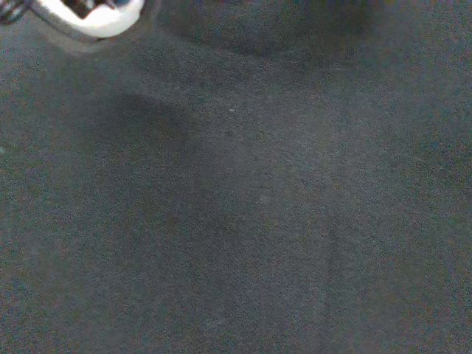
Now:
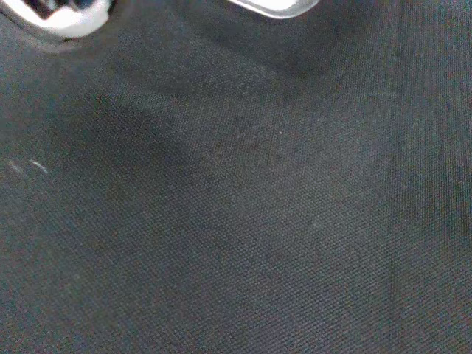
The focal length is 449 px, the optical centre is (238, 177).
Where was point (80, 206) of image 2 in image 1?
[37, 185]
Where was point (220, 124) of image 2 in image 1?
[173, 102]
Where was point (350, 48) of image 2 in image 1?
[305, 23]
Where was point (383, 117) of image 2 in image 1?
[332, 92]
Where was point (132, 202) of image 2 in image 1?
[87, 180]
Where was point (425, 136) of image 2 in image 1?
[372, 110]
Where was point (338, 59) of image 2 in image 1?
[291, 34]
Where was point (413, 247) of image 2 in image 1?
[353, 217]
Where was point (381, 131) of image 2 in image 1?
[330, 106]
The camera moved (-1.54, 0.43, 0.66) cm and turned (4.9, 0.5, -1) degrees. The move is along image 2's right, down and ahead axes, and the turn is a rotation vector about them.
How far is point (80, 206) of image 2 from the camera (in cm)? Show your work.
Match in image 1: (37, 185)
Lens distortion: small
With the camera's turn undone = (37, 185) rotated by (-4.9, -0.5, 1) degrees = (31, 220)
Disparity in x = 31 - 80 = -49 px
Pixels from centre = 31 - 238 = -207 px
Depth = (focal length · move right - pixels from centre · move ahead) / disparity = (449 · (-1.54) - (-207) · 0.66) / (-49) = (-691.46 - (-136.62)) / (-49) = -554.84 / (-49) = 11.3 cm
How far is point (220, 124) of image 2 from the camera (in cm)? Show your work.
Match in image 1: (173, 102)
Lens distortion: small
With the camera's turn undone = (173, 102) rotated by (-4.9, -0.5, 1) degrees = (171, 140)
Disparity in x = 171 - 220 = -49 px
Pixels from centre = 171 - 238 = -67 px
Depth = (focal length · move right - pixels from centre · move ahead) / disparity = (449 · (-1.54) - (-67) · 0.66) / (-49) = (-691.46 - (-44.22)) / (-49) = -647.24 / (-49) = 13.2 cm
